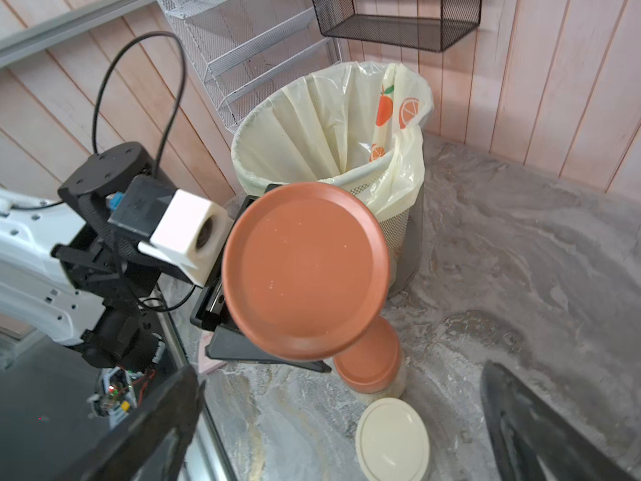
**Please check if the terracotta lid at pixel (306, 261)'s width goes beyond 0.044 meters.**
Yes

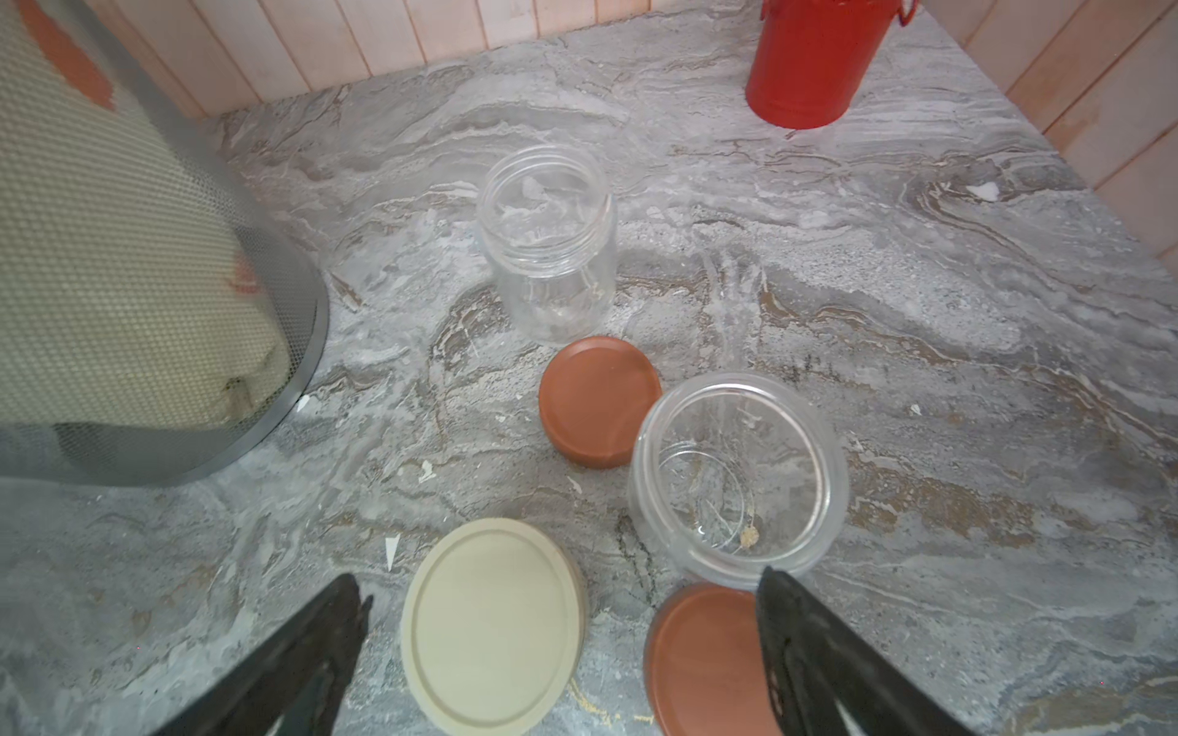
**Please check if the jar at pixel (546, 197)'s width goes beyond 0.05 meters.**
Yes

